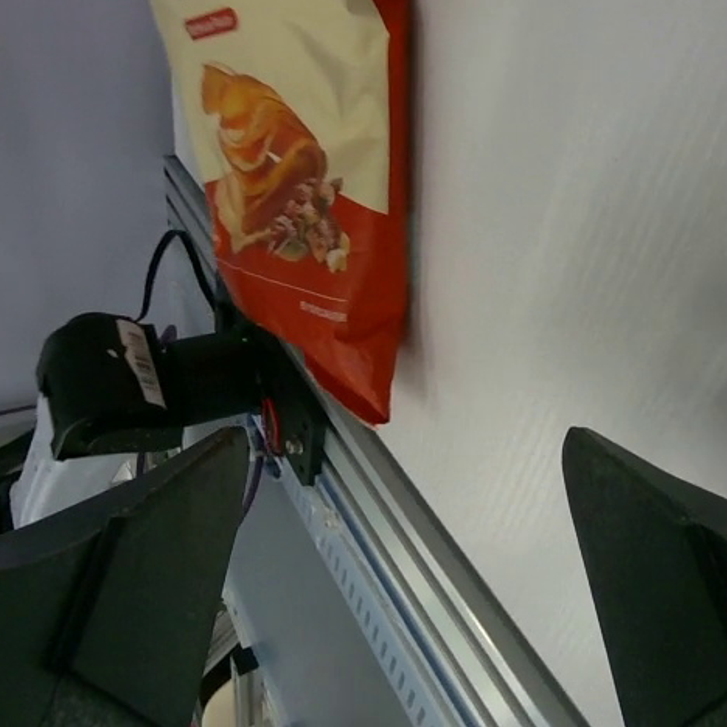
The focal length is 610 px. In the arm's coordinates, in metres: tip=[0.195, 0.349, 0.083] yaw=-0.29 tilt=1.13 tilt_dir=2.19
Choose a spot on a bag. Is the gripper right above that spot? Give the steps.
Bag: pixel (288, 69)
Where the gripper would land: (603, 392)
Offset right in the image ≈ -0.137 m
Offset up in the image ≈ 0.106 m
Image right, in the arm's axes = (cos(yaw), sin(yaw)) = (cos(-0.29), sin(-0.29)) = (0.958, -0.286)
Image up, in the arm's axes = (-sin(yaw), cos(yaw)) = (0.286, 0.958)
Move = offset right × image right + offset up × image up = -0.137 × (0.958, -0.286) + 0.106 × (0.286, 0.958) = (-0.101, 0.141) m
Target = tip + move = (0.195, 0.349) + (-0.101, 0.141) = (0.094, 0.490) m
Distance to move = √((-0.101)² + 0.141²) = 0.173 m
Lined up (within 0.02 m)? 0.173 ≥ 0.02, so no
